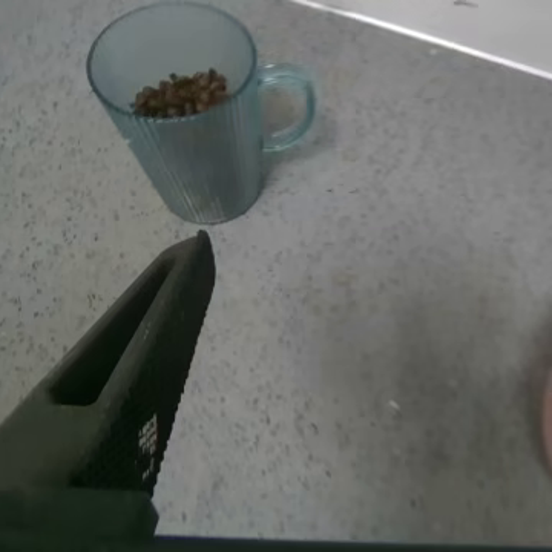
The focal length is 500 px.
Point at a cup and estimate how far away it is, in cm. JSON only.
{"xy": [200, 151], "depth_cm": 26.2}
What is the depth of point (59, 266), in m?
0.317
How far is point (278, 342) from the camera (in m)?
0.306
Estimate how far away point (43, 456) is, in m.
0.068
